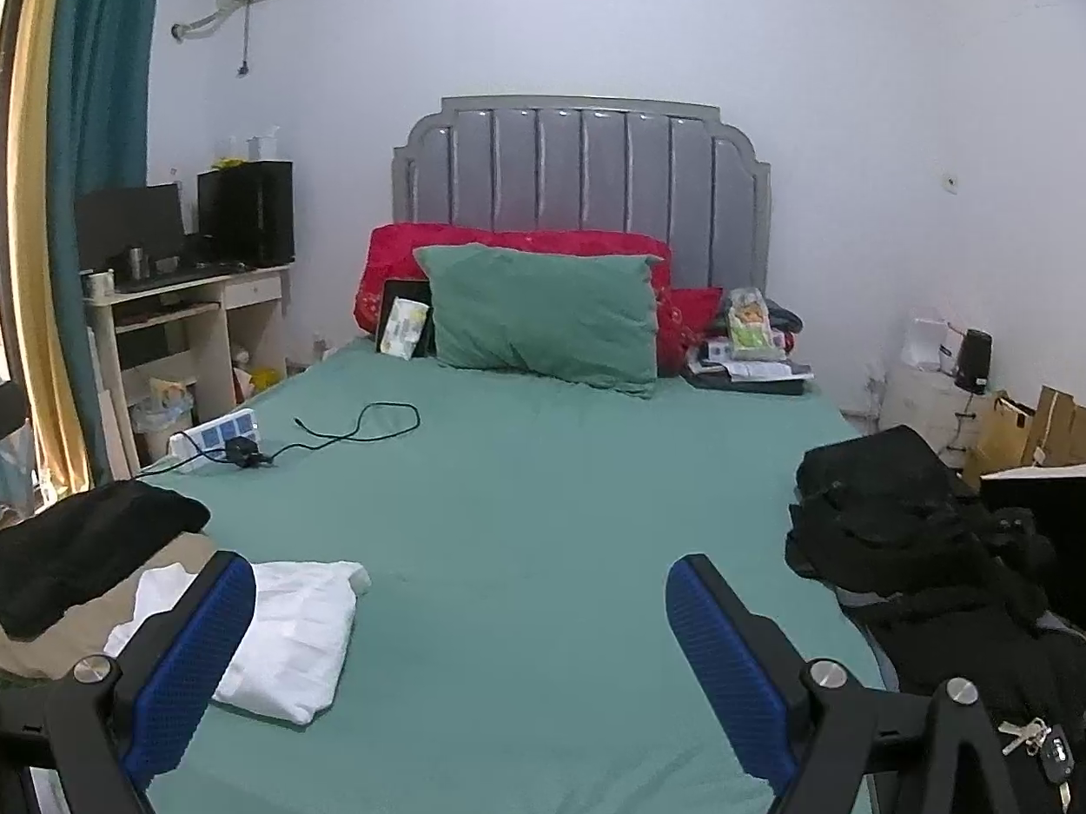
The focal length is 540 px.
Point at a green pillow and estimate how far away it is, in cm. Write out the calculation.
Position in the image: (545, 314)
Edges: (432, 312), (656, 326)
Size in the image = √((656 - 432)² + (326 - 312)²) = 224 px
Physical size ≈ 59.9 cm
Distance from the camera = focal length · physical size / size in the image = 540 · 59.9 / 224 = 144.4 cm
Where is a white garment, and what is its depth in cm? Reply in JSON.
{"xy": [284, 671], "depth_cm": 43.5}
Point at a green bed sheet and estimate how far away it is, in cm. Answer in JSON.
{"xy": [520, 780], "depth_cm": 36.7}
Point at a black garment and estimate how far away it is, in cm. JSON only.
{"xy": [72, 552], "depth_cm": 50.3}
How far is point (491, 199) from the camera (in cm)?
187.1
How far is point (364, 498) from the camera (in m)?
0.814
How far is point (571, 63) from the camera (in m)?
1.645
